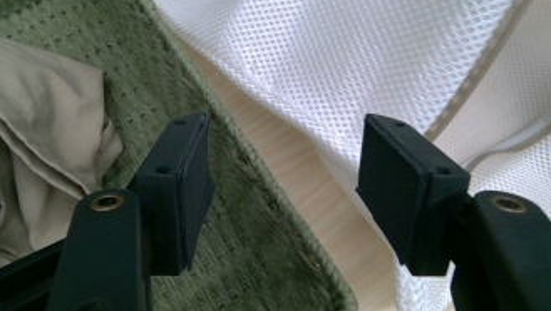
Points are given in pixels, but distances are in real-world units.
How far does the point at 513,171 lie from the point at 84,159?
0.330m

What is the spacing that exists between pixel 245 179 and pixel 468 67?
0.407 feet

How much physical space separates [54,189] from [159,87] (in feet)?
0.327

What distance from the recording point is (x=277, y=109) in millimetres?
240

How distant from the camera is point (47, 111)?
22.3 cm

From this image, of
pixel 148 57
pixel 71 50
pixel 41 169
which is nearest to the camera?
pixel 41 169

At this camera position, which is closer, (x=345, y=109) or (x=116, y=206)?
(x=116, y=206)

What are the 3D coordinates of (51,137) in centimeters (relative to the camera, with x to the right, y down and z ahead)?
(-13.9, -1.1, 21.8)

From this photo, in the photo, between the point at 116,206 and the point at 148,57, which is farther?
the point at 148,57

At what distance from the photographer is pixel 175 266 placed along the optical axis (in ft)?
0.235

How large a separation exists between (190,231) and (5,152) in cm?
17.6

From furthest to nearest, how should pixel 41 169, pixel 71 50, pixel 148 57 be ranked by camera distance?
pixel 71 50, pixel 148 57, pixel 41 169

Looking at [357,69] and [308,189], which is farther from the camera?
[308,189]

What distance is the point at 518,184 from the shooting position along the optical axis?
302 millimetres

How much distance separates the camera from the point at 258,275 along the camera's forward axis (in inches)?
9.91

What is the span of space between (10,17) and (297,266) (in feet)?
1.075

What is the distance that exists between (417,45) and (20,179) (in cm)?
22.6

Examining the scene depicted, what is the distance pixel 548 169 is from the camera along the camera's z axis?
311 mm

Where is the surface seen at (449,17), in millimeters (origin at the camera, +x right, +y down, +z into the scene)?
(89, -71, 186)

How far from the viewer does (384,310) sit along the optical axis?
0.260 metres

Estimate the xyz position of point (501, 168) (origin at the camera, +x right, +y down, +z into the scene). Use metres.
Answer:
(0.187, 0.010, 0.308)

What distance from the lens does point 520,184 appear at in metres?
0.302

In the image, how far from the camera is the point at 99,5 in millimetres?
323
